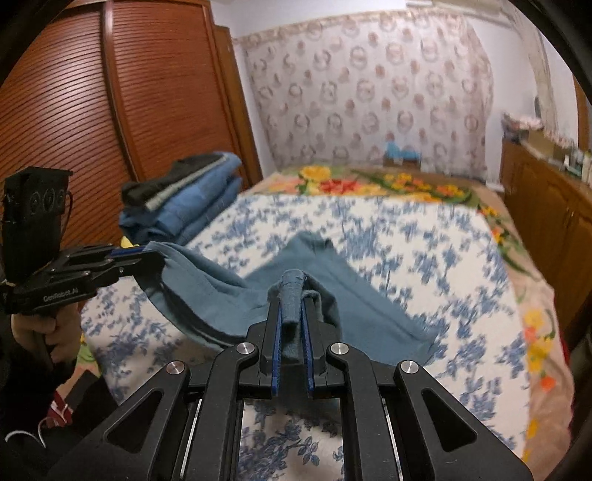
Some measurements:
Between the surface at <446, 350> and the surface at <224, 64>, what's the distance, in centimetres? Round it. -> 164cm
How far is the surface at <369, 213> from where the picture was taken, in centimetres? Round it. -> 38cm
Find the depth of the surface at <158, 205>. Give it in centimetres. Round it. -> 36cm
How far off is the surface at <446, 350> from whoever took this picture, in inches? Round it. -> 6in
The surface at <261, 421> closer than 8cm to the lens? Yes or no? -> no
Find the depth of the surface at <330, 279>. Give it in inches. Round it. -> 10in
